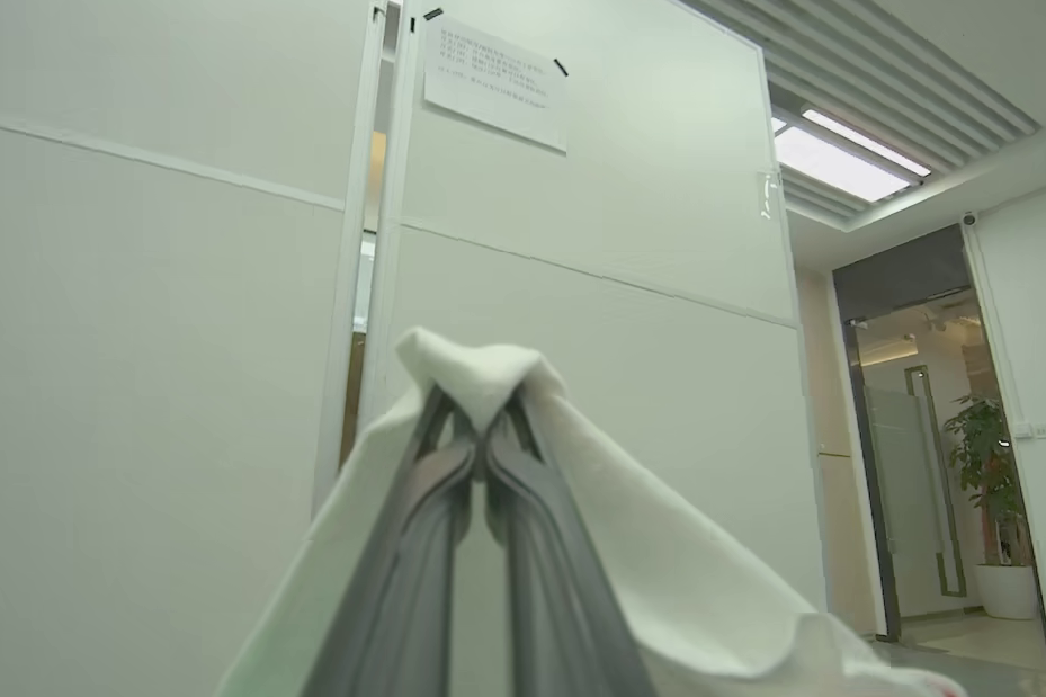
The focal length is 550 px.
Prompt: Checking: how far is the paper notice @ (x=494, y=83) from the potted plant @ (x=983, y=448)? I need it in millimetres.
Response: 4317 mm

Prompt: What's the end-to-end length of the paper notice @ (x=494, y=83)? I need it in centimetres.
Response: 29.6 cm

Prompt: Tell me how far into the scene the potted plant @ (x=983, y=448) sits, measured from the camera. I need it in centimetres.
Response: 346.4 cm

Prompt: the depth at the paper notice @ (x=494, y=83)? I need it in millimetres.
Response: 1023 mm

